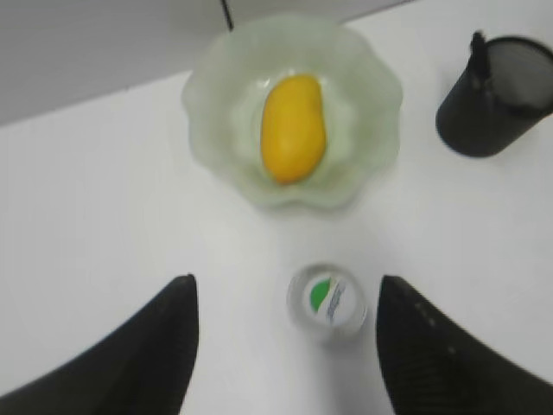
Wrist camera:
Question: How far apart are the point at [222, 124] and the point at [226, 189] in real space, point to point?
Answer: Approximately 6.8 centimeters

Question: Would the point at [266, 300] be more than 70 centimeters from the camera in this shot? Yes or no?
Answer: No

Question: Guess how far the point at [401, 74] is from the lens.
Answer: Approximately 46.9 centimeters

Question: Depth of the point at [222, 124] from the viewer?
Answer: Approximately 44.5 centimeters

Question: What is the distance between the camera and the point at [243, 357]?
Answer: Approximately 40.4 centimeters

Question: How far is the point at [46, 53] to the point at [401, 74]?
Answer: Approximately 35.6 centimeters

